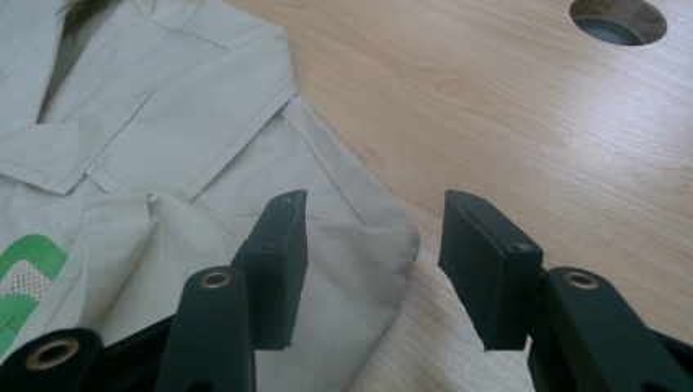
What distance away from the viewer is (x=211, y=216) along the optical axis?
13.2cm

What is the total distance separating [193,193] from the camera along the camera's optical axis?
143 mm

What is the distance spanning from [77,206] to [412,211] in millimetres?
132

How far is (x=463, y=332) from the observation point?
0.395 ft

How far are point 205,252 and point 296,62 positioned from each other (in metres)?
0.119

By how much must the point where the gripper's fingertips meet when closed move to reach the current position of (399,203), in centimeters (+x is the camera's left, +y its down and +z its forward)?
(-1.3, -0.3, 3.3)

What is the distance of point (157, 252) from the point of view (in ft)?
0.436

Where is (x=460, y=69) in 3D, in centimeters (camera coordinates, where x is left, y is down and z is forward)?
(-5.9, -6.6, 18.4)

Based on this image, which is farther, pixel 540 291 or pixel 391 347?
pixel 391 347

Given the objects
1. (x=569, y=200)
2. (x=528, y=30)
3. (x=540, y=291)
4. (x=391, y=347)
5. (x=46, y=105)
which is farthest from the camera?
(x=528, y=30)

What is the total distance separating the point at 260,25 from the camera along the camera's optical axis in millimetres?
184

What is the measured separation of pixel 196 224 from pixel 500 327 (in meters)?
0.104

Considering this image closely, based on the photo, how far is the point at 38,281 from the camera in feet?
0.416

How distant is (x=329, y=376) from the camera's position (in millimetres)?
93

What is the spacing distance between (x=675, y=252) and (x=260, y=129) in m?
0.170

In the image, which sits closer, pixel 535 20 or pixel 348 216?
pixel 348 216

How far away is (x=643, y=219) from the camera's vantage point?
0.455 ft

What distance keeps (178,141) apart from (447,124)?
0.392 feet

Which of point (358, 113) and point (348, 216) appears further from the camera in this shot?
point (358, 113)

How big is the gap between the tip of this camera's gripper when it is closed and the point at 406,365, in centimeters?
5.0

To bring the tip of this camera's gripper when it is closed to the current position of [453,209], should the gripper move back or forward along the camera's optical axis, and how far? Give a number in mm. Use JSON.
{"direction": "back", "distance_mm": 20}

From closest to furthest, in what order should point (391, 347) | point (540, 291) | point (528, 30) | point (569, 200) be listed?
point (540, 291), point (391, 347), point (569, 200), point (528, 30)

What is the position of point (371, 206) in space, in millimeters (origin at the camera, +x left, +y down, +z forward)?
(-10, 4, 140)

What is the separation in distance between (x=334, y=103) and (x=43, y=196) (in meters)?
0.128

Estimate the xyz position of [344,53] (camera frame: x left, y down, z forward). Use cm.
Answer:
(0.1, -7.8, 19.3)

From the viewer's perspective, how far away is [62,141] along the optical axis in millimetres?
151

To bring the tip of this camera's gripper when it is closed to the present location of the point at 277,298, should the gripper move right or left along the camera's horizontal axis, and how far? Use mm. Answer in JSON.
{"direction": "left", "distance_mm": 22}
